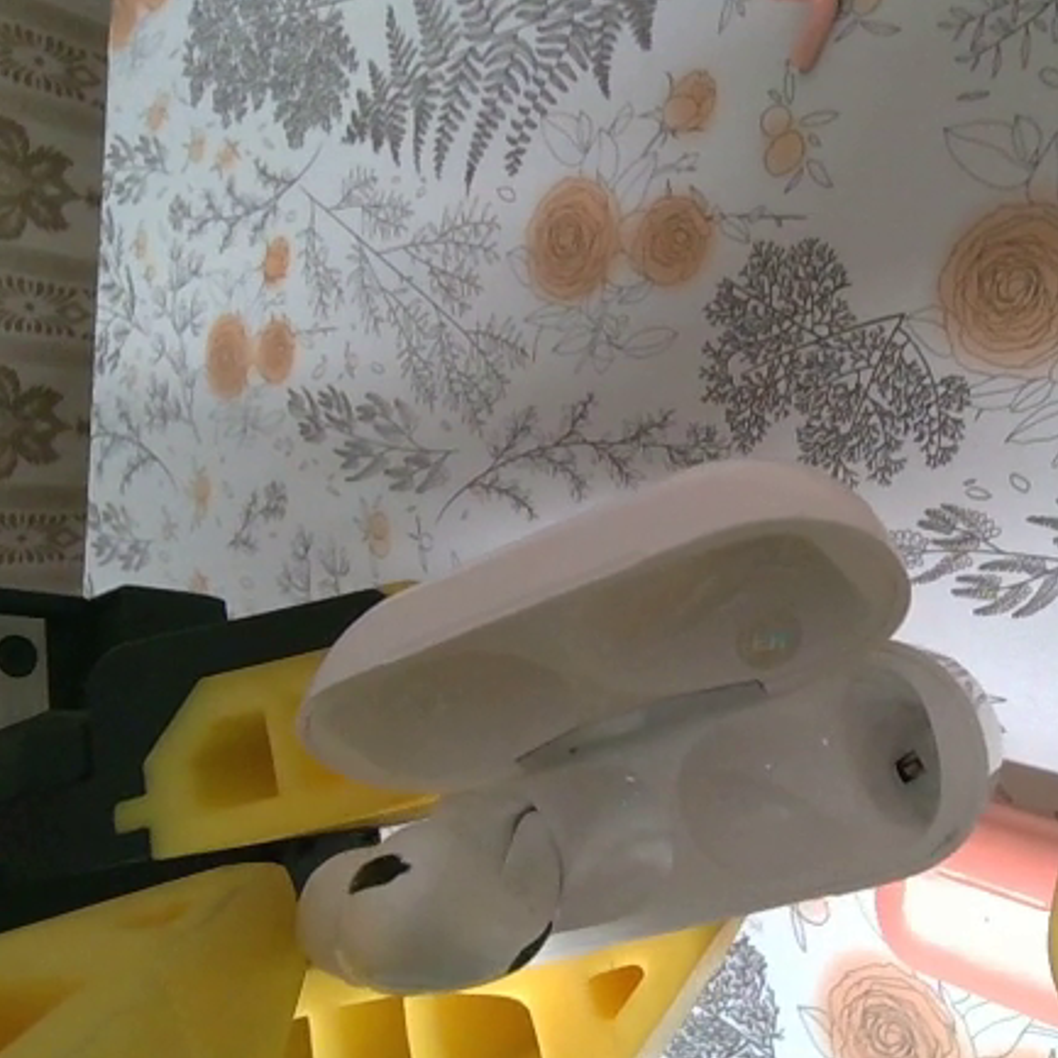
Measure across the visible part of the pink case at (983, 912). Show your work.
Physical size ≈ 4.4 cm
Endpoints: (961, 986), (1014, 810)
Size in the image = √((1014 - 961)² + (986 - 810)²) = 184 px
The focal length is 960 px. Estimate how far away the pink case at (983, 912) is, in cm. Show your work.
Distance from the camera = focal length × physical size / size in the image = 960 × 4.4 / 184 = 23.0 cm
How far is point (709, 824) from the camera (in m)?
0.092
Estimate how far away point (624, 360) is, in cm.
29.9
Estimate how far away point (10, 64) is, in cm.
54.4
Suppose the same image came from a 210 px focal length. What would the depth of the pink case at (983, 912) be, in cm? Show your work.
Distance from the camera = focal length × physical size / size in the image = 210 × 4.4 / 184 = 5.0 cm
